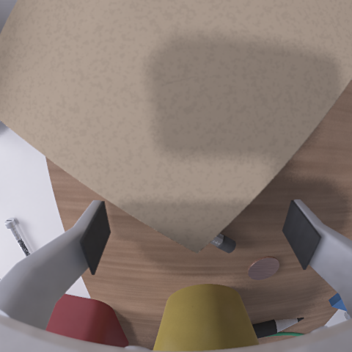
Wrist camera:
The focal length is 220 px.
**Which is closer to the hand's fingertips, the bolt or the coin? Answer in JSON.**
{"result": "coin"}

